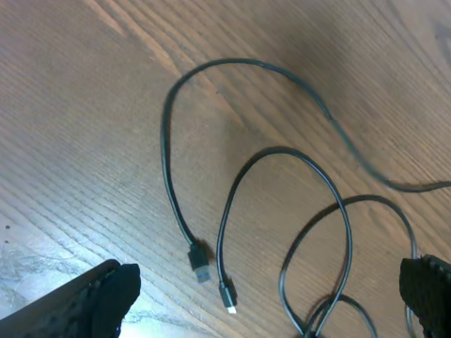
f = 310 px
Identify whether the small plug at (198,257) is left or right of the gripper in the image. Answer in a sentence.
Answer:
Relative to the gripper, the small plug at (198,257) is on the left.
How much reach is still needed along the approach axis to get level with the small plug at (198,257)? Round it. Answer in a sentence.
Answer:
Measured along the approach axis, the fingertips are short of the small plug at (198,257) by 6 in.
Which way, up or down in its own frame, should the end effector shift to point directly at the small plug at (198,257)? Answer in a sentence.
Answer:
In the end effector's frame, pointing straight at the small plug at (198,257) requires the gripper to move down.
